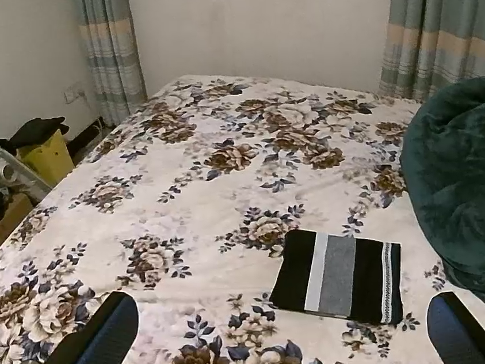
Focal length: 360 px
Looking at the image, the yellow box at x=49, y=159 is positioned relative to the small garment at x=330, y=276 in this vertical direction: up.
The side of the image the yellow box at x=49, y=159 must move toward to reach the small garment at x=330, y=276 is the right.
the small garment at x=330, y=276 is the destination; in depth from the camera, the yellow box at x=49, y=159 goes closer
